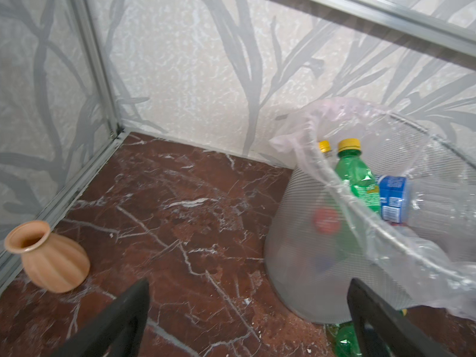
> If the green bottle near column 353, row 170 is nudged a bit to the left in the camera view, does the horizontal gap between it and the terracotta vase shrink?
yes
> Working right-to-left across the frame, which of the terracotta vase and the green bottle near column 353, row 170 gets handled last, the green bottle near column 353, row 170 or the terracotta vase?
the terracotta vase
